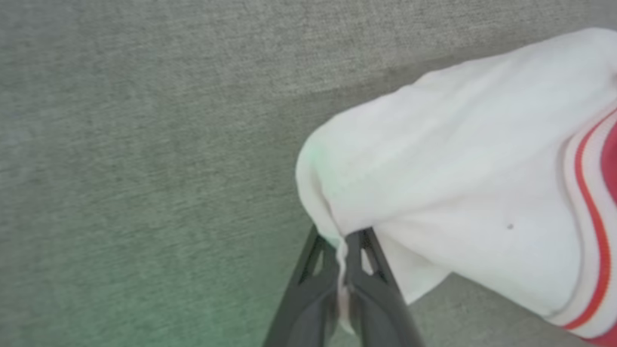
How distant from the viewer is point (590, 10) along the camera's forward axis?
0.163m

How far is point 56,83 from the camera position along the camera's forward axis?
13.4 centimetres

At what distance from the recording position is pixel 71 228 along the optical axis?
0.128m

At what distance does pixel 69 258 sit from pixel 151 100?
0.058 metres

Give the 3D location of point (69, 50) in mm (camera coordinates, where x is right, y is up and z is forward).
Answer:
(-84, 43, 136)

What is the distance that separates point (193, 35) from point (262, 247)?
0.082 meters

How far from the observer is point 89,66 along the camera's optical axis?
0.136 m

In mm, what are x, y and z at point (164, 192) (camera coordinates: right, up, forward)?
(-49, -7, 132)

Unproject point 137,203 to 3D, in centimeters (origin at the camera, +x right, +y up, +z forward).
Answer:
(-5.7, -1.0, 13.1)

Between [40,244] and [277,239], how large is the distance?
7.6cm

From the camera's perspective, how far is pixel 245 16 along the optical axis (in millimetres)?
143

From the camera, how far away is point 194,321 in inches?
5.02

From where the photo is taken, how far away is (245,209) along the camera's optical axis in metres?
0.133

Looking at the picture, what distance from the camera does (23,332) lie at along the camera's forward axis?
0.404 feet

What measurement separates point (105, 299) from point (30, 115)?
67 mm

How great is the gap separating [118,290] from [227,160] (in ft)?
0.180

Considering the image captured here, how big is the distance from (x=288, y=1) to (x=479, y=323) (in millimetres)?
146

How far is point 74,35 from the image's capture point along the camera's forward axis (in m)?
0.137
